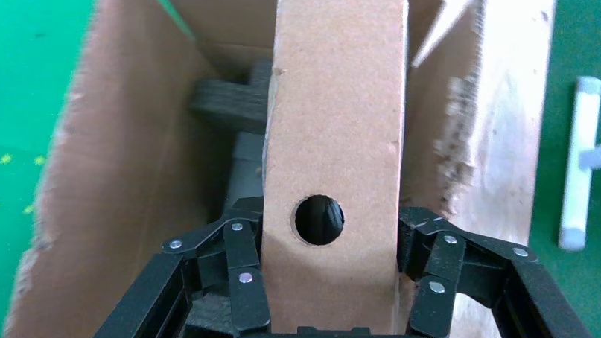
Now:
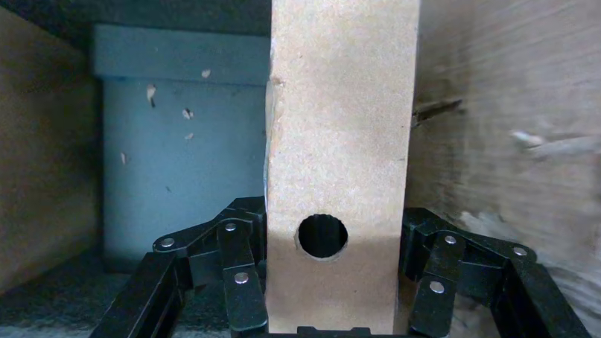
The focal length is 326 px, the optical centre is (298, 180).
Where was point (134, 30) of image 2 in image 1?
[242, 132]
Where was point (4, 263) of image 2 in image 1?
[148, 248]
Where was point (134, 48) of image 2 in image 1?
[240, 141]
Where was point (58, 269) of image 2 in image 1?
hidden
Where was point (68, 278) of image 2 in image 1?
hidden
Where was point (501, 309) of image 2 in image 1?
on the gripper
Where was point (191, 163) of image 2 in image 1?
hidden
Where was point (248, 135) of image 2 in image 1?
hidden
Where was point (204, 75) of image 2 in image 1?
hidden
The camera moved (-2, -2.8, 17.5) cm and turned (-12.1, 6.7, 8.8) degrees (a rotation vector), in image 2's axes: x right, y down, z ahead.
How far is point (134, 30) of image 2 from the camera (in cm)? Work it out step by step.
In image 1: (242, 132)
Lens distortion: small
Corrected for the turn = (242, 132) rotated by (12.1, -6.7, -8.8) degrees = (185, 69)
Shift in x = 185 - 134 = 51 px
Pixels from centre = 185 - 298 = -113 px
Depth = (focal length * move right - pixels from centre * move ahead) / shift = (326 * (-2) - (-113) * 17.5) / 51 = (-652 - (-1977.5)) / 51 = 1325.5 / 51 = 26.0 cm
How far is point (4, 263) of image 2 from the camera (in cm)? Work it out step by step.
In image 1: (148, 248)
Lens distortion: small
Corrected for the turn = (148, 248) rotated by (12.1, -6.7, -8.8) degrees = (112, 206)
Shift in x = 112 - 4 = 108 px
Pixels from centre = 112 - 298 = -186 px
Depth = (focal length * move right - pixels from centre * move ahead) / shift = (326 * (-2) - (-186) * 17.5) / 108 = (-652 - (-3255)) / 108 = 2603 / 108 = 24.1 cm
